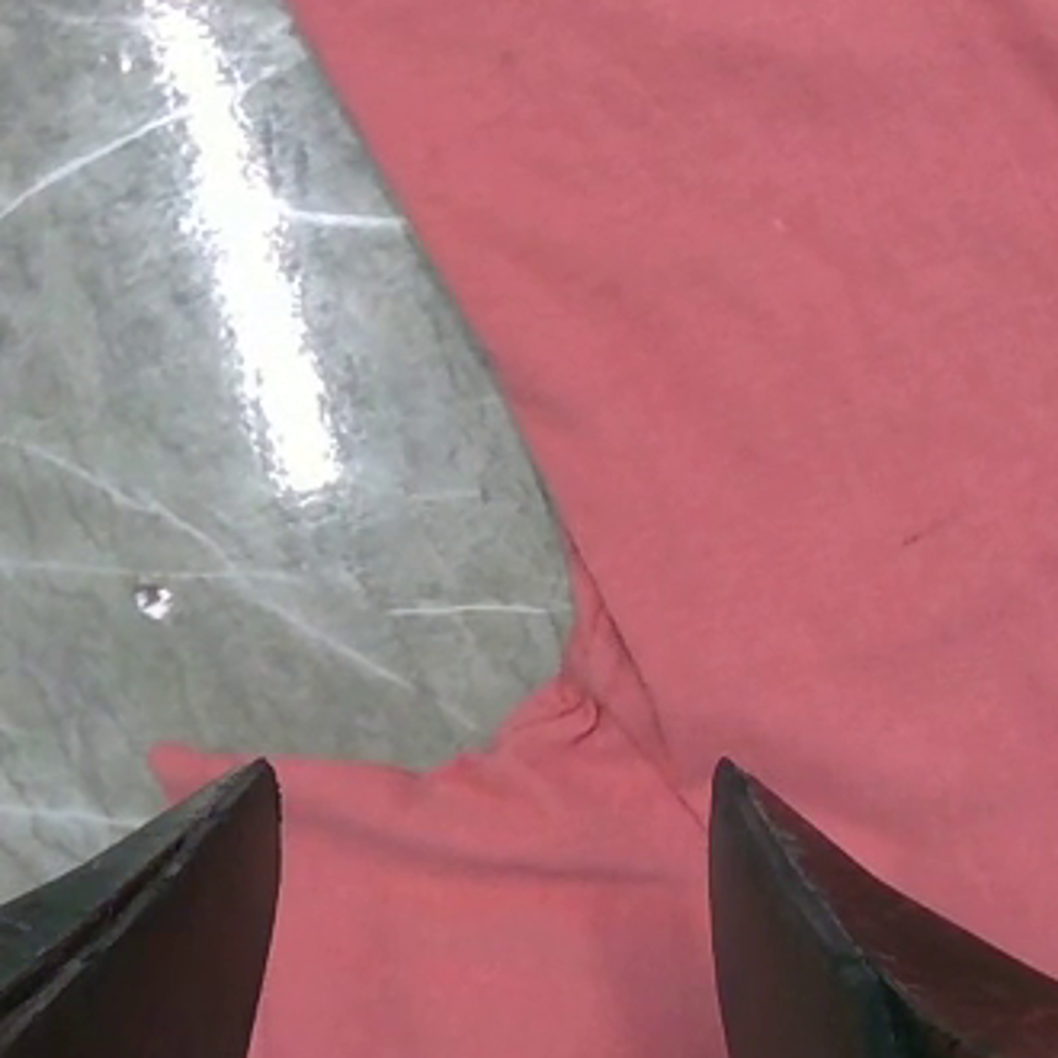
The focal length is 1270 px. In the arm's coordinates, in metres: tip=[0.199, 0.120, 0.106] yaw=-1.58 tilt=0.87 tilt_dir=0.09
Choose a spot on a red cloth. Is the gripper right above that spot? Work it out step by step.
Red cloth: at (995, 299)
Going straight down, the gripper lands at: (566, 737)
Offset right in the picture ≈ 0.080 m
Offset up in the picture ≈ 0.082 m
Picture right, in the arm's axes = (cos(yaw), sin(yaw)) = (cos(-1.58), sin(-1.58)) = (-0.009, -1.000)
Picture up, in the arm's axes = (-sin(yaw), cos(yaw)) = (1.000, -0.009)
Move = offset right · picture right + offset up · picture up = 0.080 · (-0.009, -1.000) + 0.082 · (1.000, -0.009) = (0.081, -0.081) m
New position = tip + move = (0.199, 0.120) + (0.081, -0.081) = (0.280, 0.039) m
Distance to move = √(0.081² + (-0.081)²) = 0.115 m
Lined up (within 0.02 m)? 0.115 ≥ 0.02, so no
